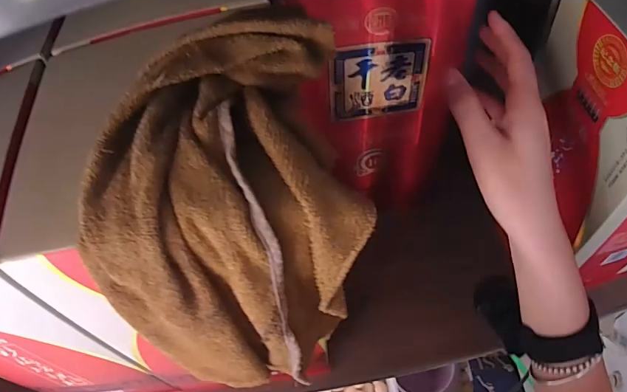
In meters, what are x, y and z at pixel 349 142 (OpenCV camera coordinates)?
(0.029, -0.043, 0.365)

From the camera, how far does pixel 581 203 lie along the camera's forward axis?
30.3 centimetres

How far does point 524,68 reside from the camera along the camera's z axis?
0.836 feet

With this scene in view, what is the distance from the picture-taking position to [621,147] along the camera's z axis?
24.4cm

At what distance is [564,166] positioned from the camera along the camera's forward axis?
0.316 meters

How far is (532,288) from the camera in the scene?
26.5 cm

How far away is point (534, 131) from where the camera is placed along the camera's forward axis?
243mm

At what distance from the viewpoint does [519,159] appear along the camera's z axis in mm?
241

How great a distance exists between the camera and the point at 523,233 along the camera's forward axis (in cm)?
24.9

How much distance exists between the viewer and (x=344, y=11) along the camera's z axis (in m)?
0.266
